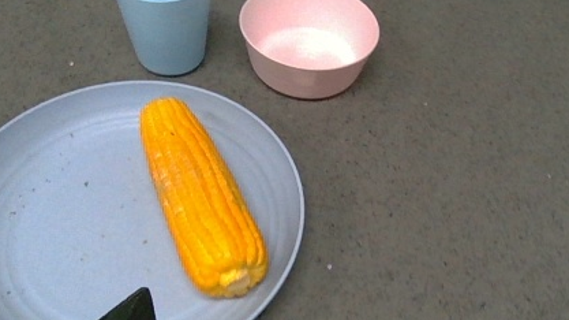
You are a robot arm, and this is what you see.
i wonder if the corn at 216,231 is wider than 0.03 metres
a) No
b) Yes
b) Yes
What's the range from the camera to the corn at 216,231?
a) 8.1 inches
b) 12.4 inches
b) 12.4 inches
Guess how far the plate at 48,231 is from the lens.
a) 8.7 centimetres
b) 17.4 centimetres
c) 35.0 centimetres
c) 35.0 centimetres
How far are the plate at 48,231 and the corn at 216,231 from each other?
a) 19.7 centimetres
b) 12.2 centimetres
b) 12.2 centimetres
